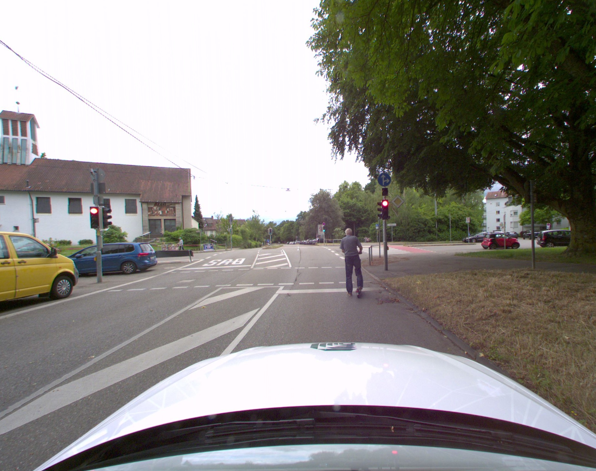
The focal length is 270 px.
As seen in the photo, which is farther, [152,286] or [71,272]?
[152,286]

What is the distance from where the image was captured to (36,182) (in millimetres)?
42472

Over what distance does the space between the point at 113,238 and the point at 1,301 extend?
28582 mm

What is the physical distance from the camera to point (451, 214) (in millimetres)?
37635

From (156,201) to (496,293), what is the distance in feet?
154

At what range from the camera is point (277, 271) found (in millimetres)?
12965

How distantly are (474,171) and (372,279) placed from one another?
10.2m

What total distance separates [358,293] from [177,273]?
10347mm

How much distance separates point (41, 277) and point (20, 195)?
1773 inches

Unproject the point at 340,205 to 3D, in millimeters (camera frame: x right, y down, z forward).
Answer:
(10091, -6740, 61992)

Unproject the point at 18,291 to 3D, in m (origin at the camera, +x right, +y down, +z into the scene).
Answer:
(-6.75, 1.37, 7.56)

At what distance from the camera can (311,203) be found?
5390 centimetres

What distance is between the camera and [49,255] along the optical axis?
848cm

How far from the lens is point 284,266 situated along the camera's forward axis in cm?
1483

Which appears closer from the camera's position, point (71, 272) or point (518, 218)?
point (71, 272)

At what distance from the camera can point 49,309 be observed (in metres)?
7.46

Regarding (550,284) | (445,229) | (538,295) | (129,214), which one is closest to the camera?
(538,295)

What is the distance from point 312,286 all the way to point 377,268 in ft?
17.2

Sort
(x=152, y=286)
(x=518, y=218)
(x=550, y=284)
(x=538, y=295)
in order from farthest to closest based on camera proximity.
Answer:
(x=518, y=218)
(x=152, y=286)
(x=550, y=284)
(x=538, y=295)

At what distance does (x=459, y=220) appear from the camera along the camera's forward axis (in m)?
40.2

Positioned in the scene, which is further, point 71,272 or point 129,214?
point 129,214

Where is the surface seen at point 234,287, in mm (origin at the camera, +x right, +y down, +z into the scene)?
(-1936, 1644, 8946)

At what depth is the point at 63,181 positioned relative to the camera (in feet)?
144
